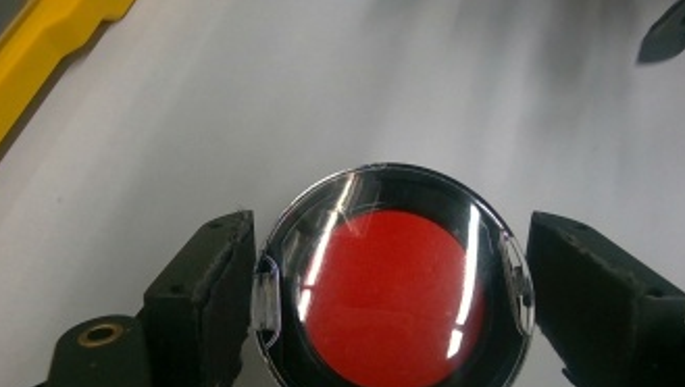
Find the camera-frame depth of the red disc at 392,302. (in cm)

Maybe 8.3 centimetres.

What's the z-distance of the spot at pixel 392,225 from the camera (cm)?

About 8.9 centimetres.

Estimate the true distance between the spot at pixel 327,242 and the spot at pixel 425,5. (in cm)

I get 17.3 centimetres.

